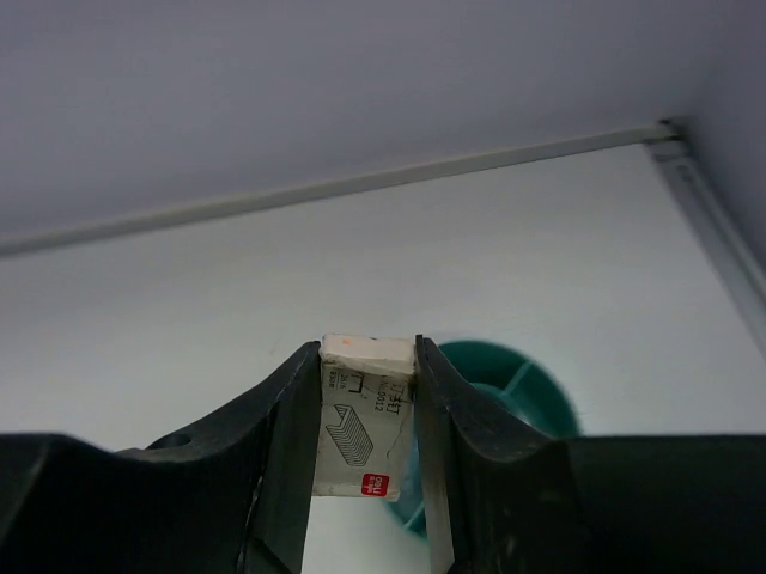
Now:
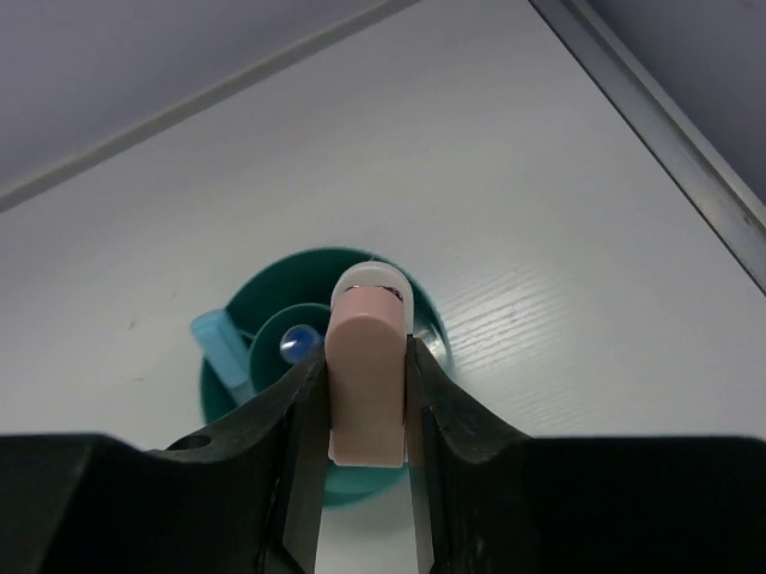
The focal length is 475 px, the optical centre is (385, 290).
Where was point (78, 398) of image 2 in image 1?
[214, 402]
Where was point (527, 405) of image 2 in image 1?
hidden
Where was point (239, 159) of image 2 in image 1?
[395, 241]
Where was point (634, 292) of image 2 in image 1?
hidden
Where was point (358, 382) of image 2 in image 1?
moved
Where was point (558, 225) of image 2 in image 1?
[662, 372]
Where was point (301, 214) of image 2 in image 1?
[439, 301]
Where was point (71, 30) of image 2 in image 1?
[299, 111]
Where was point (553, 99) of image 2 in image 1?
[673, 266]
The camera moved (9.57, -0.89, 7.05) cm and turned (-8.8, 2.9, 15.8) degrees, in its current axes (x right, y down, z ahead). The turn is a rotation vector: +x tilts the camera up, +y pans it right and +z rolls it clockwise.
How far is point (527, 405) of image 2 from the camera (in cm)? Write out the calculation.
Match in image 1: hidden, so can't triangulate
Depth ≈ 32.3 cm
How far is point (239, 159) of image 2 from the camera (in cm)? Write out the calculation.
Match in image 1: (395, 241)
Lens distortion: small
With the camera's turn undone = (395, 241) rotated by (8.8, -2.9, -15.8) degrees = (347, 169)
Parallax in x = 347 − 239 = 108 px
Pixels from centre = 347 − 385 = -38 px
Depth = (focal length × move right − pixels from centre × move ahead) ÷ parallax = (475 × 9.57 − (-38) × 7.05) ÷ 108 = (4545.75 − (-267.9)) ÷ 108 = 4813.65 ÷ 108 = 44.6 cm
